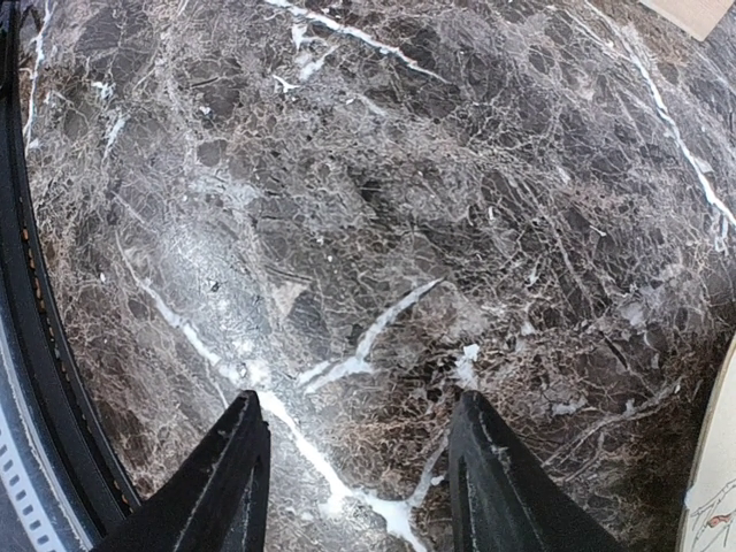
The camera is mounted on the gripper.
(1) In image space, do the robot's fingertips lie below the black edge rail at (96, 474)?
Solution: no
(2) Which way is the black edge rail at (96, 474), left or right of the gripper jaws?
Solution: left
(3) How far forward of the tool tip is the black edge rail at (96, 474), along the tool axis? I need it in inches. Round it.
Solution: ~1 inch
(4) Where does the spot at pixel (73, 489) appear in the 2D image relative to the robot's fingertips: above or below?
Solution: below
